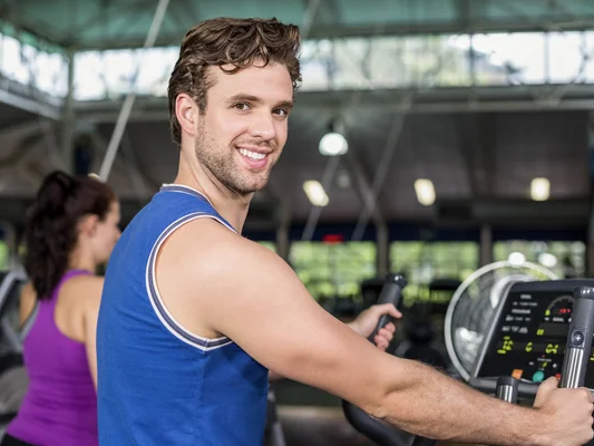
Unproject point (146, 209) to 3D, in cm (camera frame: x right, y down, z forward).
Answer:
(-21, -2, 139)

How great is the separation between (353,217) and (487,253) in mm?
2866

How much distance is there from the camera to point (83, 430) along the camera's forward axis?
2.36 metres

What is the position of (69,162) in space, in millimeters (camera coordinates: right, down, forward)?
(-3949, -1055, 17172)

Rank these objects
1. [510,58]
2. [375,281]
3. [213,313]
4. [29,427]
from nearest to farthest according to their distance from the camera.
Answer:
[213,313]
[29,427]
[375,281]
[510,58]

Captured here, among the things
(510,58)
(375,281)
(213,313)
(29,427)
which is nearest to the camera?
(213,313)

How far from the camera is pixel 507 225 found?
59.7 ft

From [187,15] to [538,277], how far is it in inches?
504

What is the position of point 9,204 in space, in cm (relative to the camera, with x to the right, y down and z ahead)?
(-526, -34, 1807)

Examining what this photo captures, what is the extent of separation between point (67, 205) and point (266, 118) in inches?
50.0

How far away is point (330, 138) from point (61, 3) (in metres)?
5.48

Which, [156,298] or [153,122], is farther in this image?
[153,122]

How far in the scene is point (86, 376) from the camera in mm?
2400

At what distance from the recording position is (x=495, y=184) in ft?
61.1

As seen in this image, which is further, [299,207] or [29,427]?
[299,207]

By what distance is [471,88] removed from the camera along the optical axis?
53.1 ft

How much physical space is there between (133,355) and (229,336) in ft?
0.49

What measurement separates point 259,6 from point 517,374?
1300 cm

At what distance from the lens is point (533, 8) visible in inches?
594

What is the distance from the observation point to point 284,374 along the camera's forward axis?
1.29 metres

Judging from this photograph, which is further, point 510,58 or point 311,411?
point 510,58

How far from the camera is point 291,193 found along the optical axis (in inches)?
781

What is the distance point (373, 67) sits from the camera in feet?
53.4
